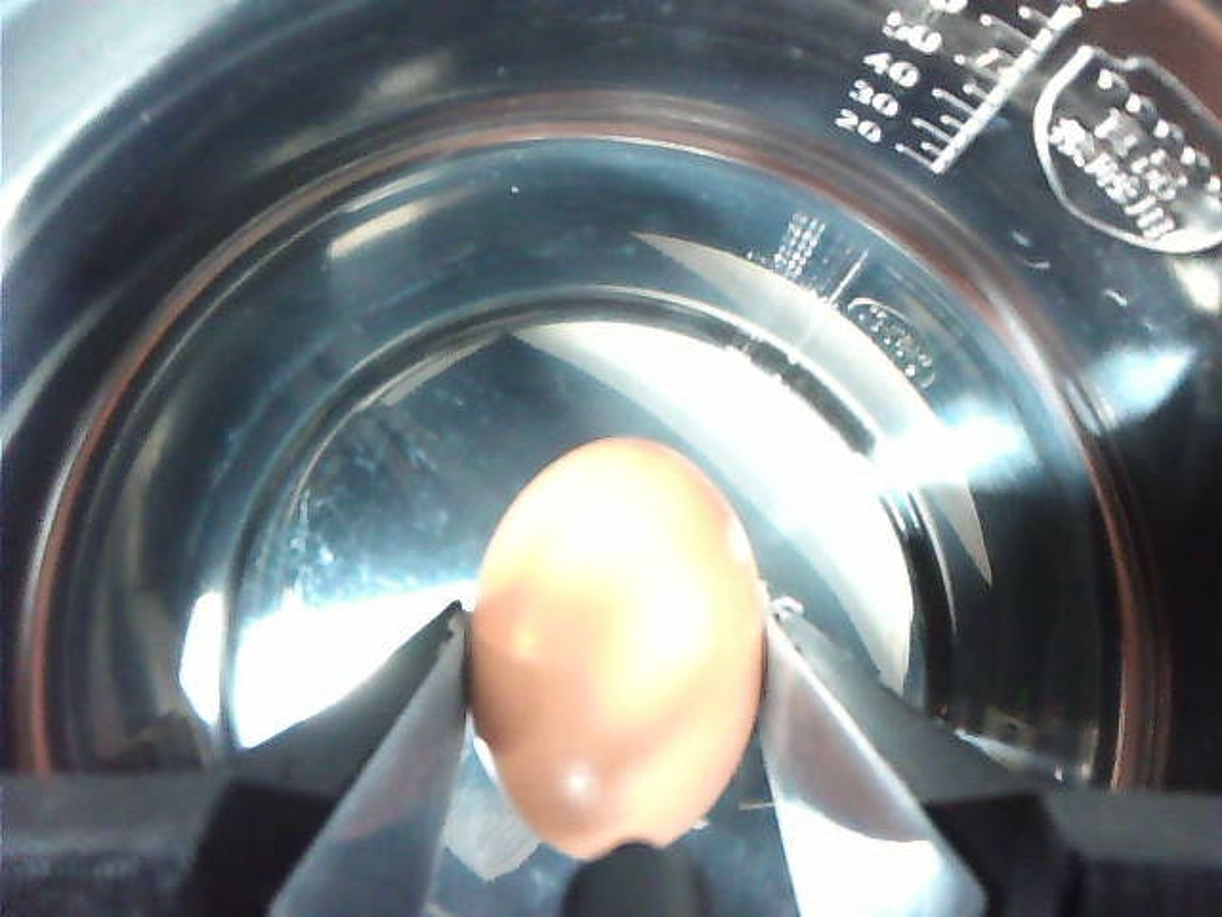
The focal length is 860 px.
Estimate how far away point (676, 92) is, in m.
0.119
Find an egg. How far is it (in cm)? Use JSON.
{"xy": [617, 621], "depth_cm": 10.9}
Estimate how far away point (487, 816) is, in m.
0.173
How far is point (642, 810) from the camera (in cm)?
10.9
